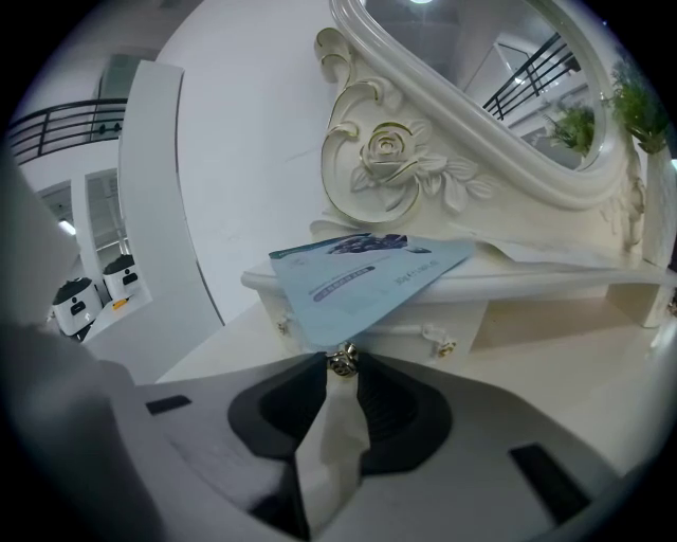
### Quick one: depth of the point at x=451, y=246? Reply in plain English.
The estimated depth of the point at x=451, y=246 from the camera is 96 millimeters.

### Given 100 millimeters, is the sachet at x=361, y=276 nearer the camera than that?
Yes

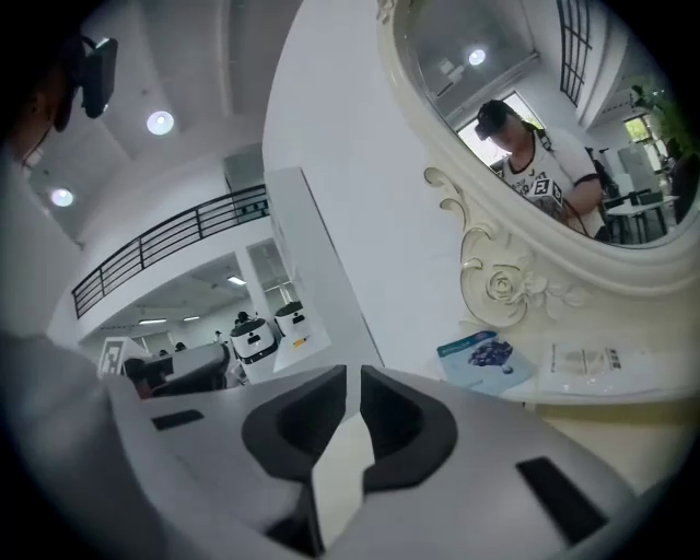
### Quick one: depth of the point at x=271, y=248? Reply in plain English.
The estimated depth of the point at x=271, y=248 from the camera is 3378 millimeters.

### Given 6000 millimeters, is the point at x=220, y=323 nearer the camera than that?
Yes

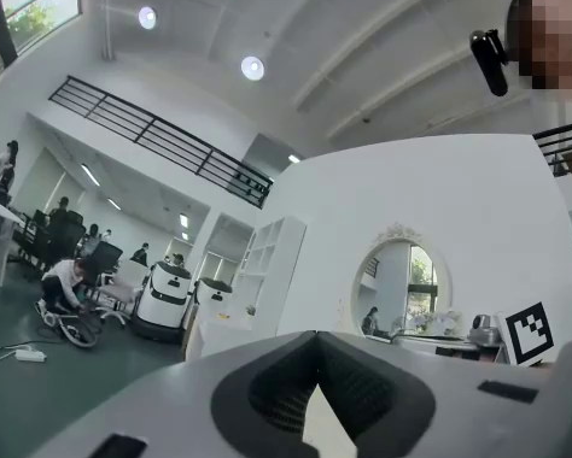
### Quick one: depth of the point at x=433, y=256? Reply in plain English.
The estimated depth of the point at x=433, y=256 from the camera is 642 millimeters.

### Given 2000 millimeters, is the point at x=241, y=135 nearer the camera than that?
No

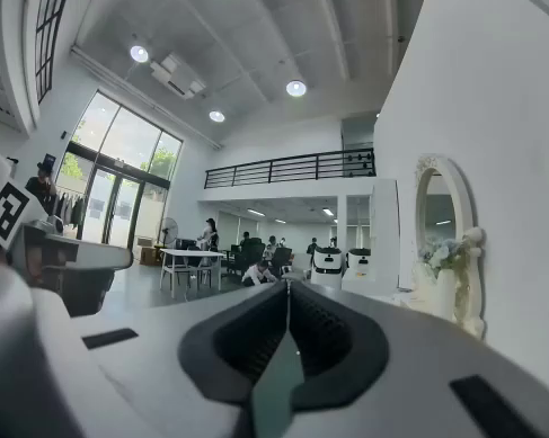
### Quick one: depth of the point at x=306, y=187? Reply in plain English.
The estimated depth of the point at x=306, y=187 from the camera is 4452 millimeters.

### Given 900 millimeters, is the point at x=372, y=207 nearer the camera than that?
No

